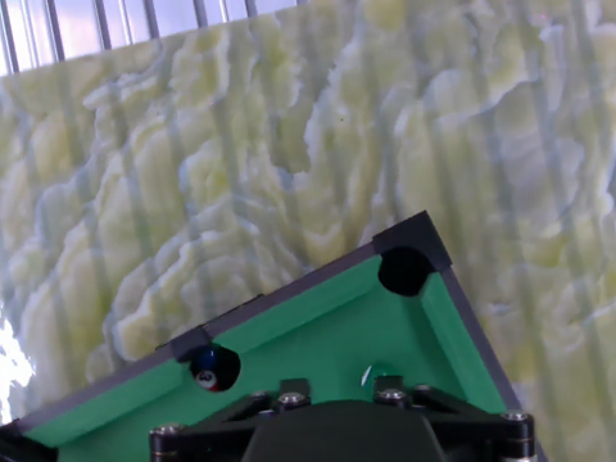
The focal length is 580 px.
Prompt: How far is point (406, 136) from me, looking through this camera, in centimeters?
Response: 43.9 centimeters

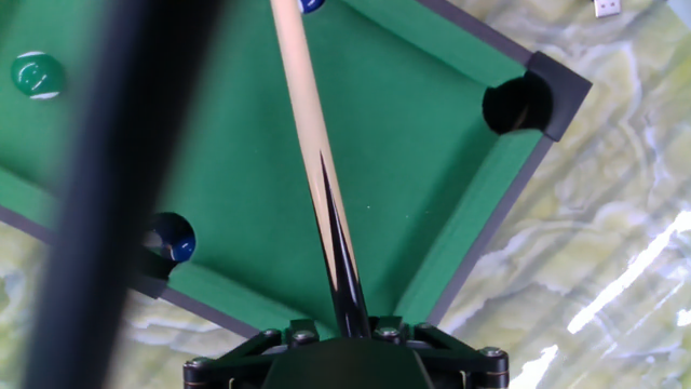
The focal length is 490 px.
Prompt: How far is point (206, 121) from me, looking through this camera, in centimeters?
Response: 29.6 centimeters

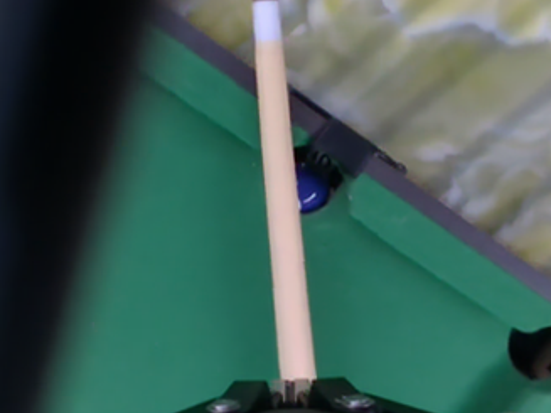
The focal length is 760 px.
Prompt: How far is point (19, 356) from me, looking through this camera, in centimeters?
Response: 36.3 centimeters

